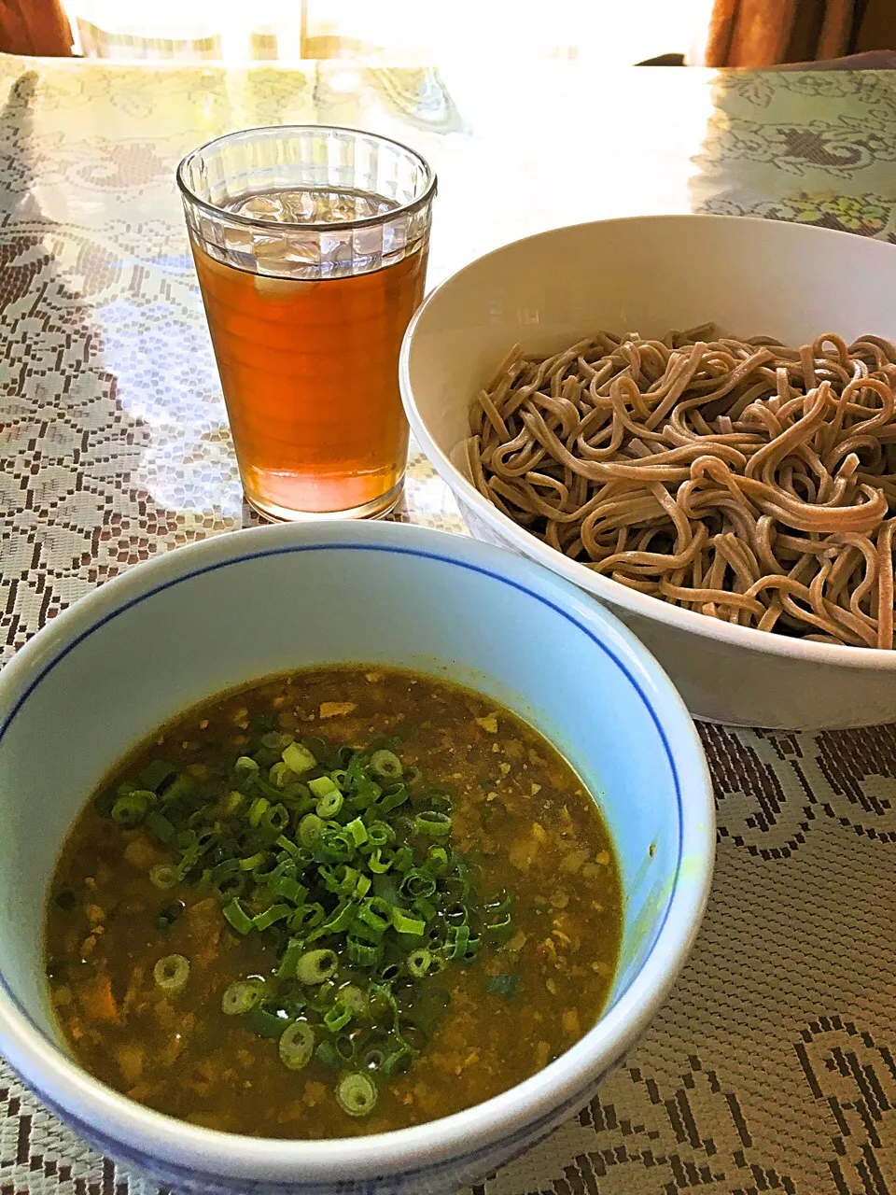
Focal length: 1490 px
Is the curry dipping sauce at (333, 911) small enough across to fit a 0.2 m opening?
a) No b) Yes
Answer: b
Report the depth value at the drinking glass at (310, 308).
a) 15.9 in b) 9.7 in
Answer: a
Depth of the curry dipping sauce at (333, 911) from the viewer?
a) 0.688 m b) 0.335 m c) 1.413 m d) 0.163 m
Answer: b
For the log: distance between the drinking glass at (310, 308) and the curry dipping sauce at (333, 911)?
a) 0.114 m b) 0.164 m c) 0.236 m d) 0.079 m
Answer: b
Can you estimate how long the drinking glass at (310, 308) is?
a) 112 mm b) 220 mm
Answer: a
